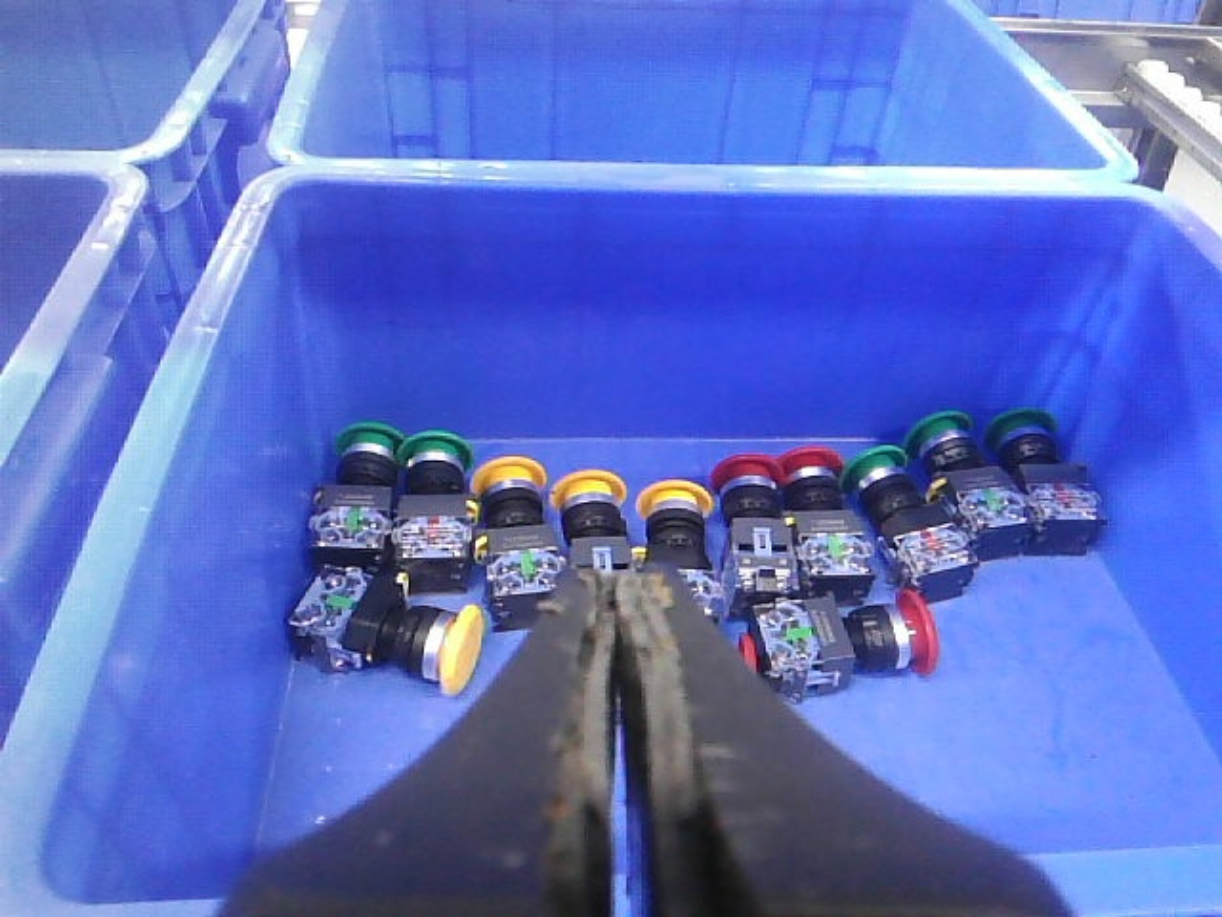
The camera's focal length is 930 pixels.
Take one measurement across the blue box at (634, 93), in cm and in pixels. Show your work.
Physical span ≈ 42.8 cm
Opposite edges: (285, 93), (1066, 93)
Apparent span = 1066 - 285 = 781 px
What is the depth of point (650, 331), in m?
0.47
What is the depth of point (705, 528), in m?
0.46
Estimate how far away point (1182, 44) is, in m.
1.09
